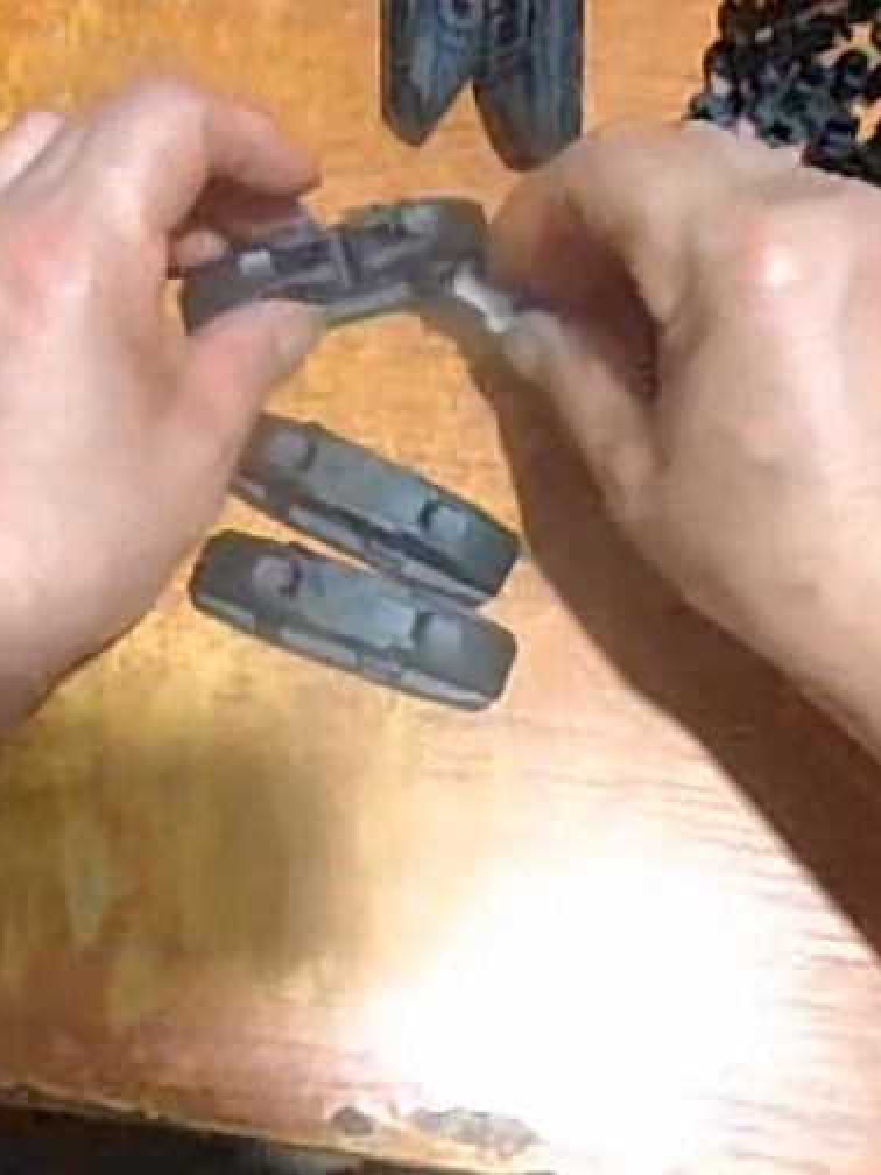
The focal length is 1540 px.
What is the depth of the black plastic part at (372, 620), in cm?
34.6
